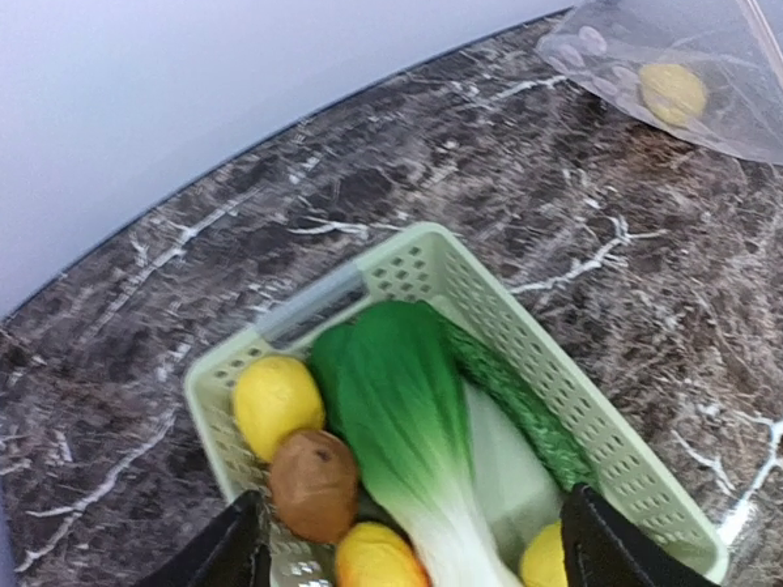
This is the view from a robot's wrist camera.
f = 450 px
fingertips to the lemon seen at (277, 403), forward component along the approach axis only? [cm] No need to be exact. 14 centimetres
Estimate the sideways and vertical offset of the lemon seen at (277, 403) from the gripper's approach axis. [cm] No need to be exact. 8 centimetres to the left, then 9 centimetres down
